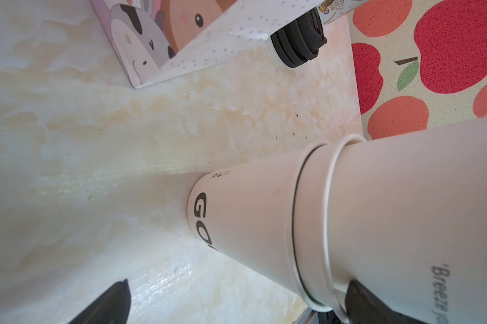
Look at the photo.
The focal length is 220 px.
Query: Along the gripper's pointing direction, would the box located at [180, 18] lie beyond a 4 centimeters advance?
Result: Yes
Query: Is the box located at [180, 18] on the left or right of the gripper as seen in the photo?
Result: left
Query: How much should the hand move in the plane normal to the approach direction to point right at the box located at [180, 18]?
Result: Left by 2.6 centimeters, then up by 9.9 centimeters
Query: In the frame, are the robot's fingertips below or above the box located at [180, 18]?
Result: Below
